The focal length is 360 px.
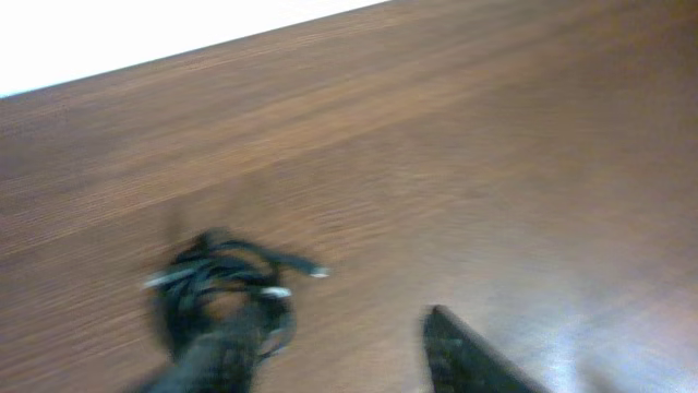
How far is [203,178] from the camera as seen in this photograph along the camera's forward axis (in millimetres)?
329

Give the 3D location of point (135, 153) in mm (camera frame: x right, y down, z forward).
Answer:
(-200, -41, 328)

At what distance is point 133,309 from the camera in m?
0.290

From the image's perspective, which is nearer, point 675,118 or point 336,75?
point 336,75

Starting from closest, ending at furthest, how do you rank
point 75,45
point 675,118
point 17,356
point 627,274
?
point 17,356 < point 75,45 < point 627,274 < point 675,118

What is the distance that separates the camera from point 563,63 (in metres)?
0.426

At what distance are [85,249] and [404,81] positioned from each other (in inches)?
13.56

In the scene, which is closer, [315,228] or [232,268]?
[232,268]

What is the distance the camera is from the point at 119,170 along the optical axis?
1.055ft

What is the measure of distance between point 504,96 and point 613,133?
0.443 feet

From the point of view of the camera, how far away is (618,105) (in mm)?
418

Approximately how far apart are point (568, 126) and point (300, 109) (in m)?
0.302

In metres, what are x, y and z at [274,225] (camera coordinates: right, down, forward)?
(-0.069, 0.026, 0.325)

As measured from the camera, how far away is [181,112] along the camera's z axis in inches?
13.60

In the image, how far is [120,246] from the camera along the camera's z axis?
0.303 metres

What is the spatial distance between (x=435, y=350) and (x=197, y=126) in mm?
329

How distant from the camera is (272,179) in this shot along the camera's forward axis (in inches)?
13.28
